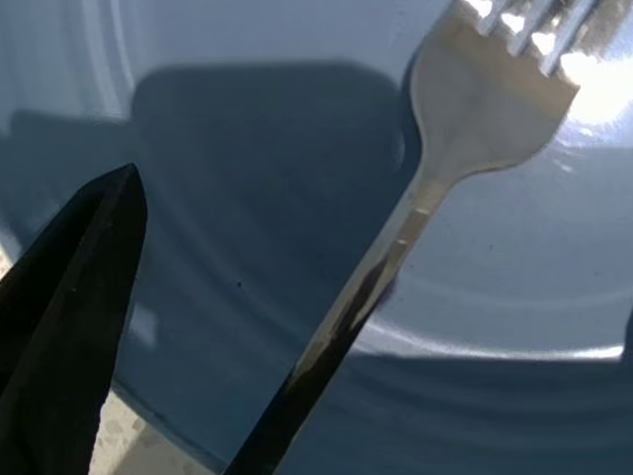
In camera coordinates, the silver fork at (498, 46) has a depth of 12.1cm.
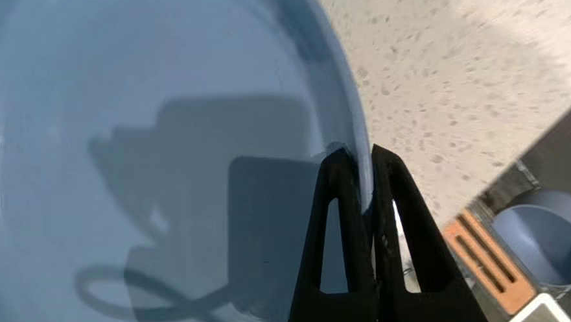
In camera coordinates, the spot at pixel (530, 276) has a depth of 45.1cm.
